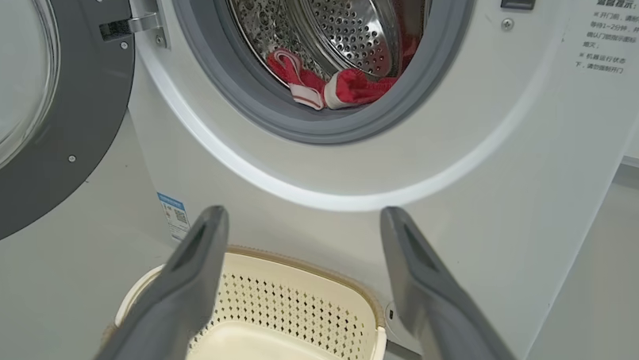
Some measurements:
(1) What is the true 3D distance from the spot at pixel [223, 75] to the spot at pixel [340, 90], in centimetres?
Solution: approx. 13.6 centimeters
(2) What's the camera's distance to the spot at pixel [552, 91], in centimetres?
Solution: approx. 29.6 centimeters
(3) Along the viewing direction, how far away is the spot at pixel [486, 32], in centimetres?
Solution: approx. 31.1 centimeters
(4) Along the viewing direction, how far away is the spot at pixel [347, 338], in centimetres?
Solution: approx. 50.7 centimeters
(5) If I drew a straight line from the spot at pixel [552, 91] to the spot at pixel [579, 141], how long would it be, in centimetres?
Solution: approx. 4.3 centimeters
